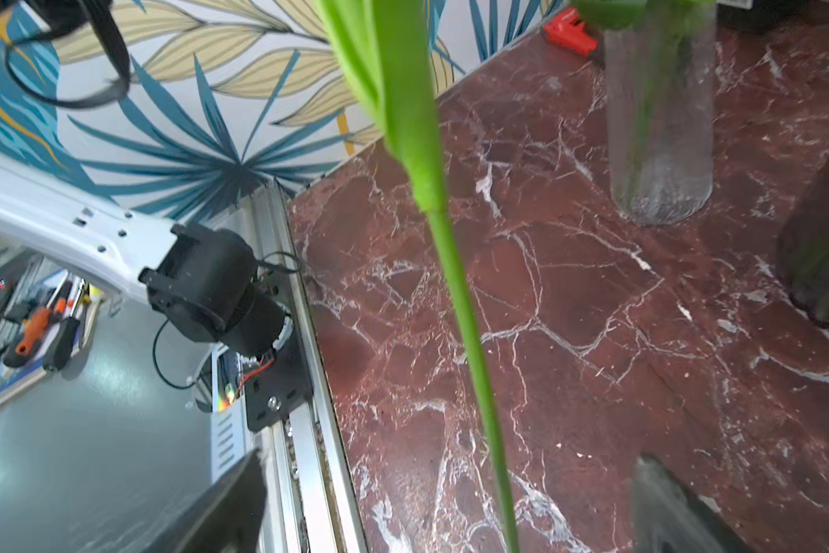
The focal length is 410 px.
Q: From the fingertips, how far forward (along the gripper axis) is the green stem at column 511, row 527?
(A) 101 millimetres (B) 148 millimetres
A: A
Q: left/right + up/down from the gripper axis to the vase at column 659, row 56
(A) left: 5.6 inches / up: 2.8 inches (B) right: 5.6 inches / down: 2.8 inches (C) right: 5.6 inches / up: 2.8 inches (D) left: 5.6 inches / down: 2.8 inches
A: C
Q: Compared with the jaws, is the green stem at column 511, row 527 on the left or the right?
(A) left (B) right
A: B
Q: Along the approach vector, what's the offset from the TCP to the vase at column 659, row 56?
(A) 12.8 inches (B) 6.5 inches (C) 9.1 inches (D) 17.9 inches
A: C
